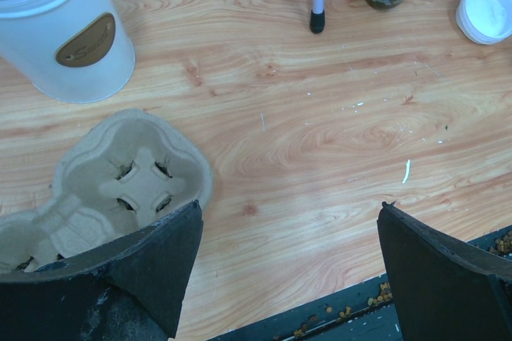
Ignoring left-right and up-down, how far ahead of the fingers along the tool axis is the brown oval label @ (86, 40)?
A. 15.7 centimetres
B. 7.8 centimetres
A. 15.7 centimetres
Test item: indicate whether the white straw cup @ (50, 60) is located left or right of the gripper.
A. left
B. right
A. left
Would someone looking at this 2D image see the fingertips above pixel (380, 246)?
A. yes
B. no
A. yes
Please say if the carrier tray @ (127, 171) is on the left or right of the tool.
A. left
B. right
A. left
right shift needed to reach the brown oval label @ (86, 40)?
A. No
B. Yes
A. No
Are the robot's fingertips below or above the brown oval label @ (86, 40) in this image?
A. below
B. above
A. below
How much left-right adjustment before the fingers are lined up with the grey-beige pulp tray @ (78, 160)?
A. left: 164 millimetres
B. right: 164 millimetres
A. left: 164 millimetres
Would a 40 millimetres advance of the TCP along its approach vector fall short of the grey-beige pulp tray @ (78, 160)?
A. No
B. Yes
B. Yes
